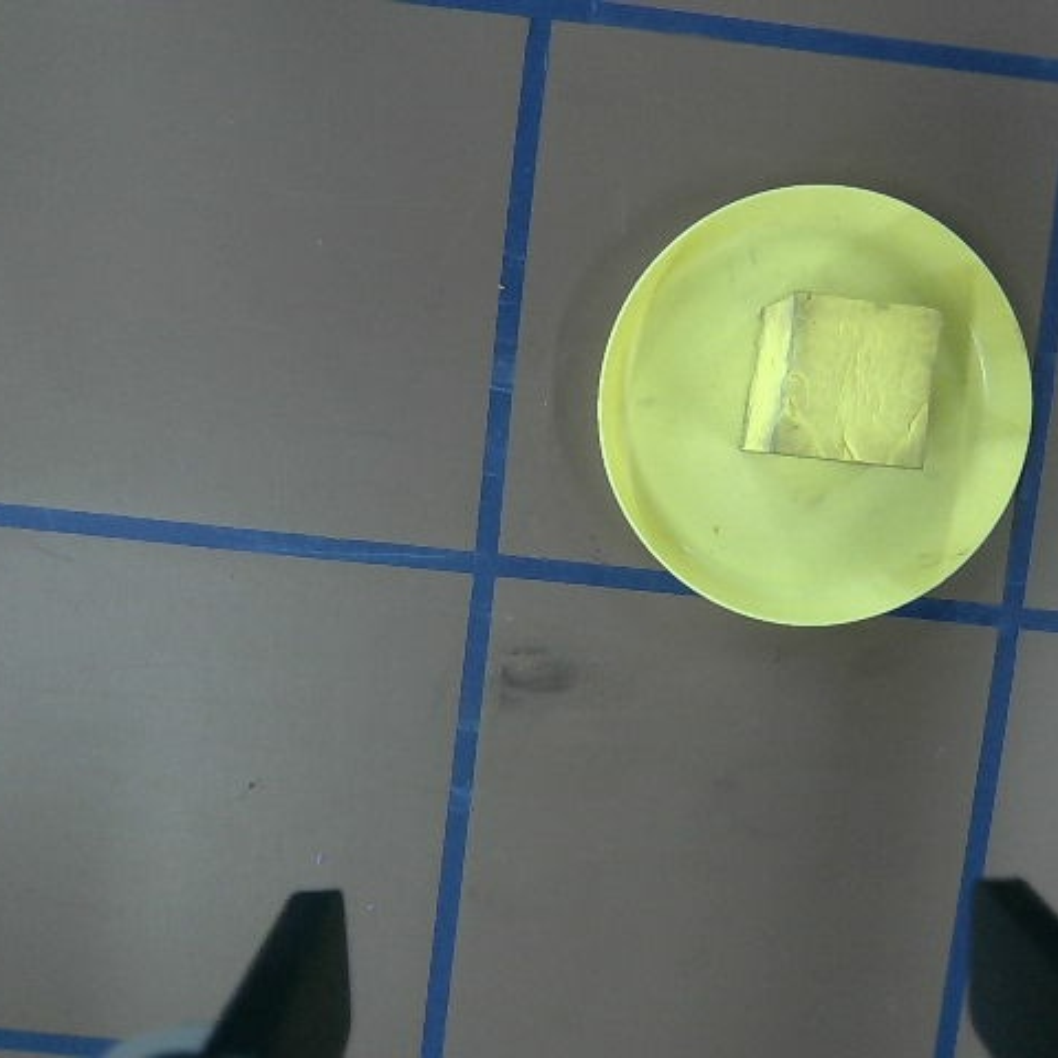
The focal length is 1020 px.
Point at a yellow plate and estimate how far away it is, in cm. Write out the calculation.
Location: (796, 541)
Edges: (814, 186), (814, 624)
Size in the image = 624 − 186 = 438 px
True size ≈ 18.5 cm
Depth = focal length × true size ÷ size in the image = 1020 × 18.5 ÷ 438 = 43.1 cm
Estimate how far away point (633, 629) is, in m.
0.45
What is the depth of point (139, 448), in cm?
43.6
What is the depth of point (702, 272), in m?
0.43
